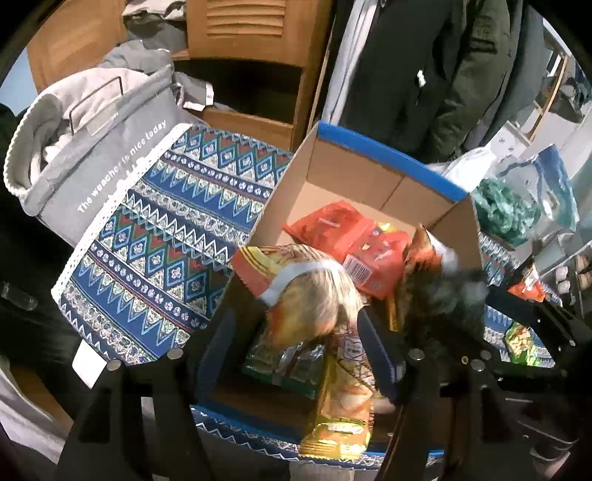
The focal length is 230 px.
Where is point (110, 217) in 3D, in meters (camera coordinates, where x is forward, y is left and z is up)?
(0.261, 0.283, 0.048)

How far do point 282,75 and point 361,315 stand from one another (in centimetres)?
77.8

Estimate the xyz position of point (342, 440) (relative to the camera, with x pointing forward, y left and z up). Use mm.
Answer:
(100, -29, -116)

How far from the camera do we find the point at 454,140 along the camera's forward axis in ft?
1.260

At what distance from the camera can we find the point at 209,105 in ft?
2.094

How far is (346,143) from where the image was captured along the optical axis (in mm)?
254

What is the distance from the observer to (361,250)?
0.228 m

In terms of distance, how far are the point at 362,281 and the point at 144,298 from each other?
0.259 meters

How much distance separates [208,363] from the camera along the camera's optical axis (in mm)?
76

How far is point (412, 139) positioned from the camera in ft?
1.496

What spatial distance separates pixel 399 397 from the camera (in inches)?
2.41

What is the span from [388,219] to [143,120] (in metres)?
0.446

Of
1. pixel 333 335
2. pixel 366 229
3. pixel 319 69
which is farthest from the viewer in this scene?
pixel 319 69

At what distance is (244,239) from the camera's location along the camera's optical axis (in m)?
0.298

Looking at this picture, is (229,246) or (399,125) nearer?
(229,246)

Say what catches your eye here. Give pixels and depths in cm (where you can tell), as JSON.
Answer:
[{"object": "grey fabric basket", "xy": [92, 148]}, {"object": "cardboard box", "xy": [373, 181], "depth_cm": 28.8}, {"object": "yellow-orange snack bag", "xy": [306, 292], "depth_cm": 13.0}, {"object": "patterned blue cloth", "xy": [155, 237], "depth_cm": 27.4}]

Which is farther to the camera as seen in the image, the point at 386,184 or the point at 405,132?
the point at 405,132

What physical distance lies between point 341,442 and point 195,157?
0.407 metres
